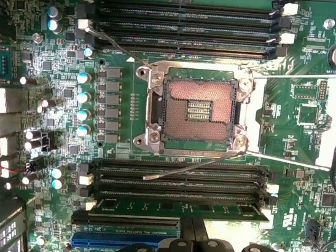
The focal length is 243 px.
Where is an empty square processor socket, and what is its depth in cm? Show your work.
Position in the image: (197, 111)
Edge pixels: (163, 108), (234, 112)
Apparent span = √((234 − 163)² + (112 − 108)²) = 71 px
Physical span ≈ 5.8 cm
Distance = focal length × physical span ÷ apparent span = 243 × 5.8 ÷ 71 = 19.9 cm
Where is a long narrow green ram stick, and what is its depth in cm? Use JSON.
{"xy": [177, 209], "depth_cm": 19.1}
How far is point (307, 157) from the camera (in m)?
0.207
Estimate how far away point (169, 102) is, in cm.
19.6
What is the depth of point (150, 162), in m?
0.202
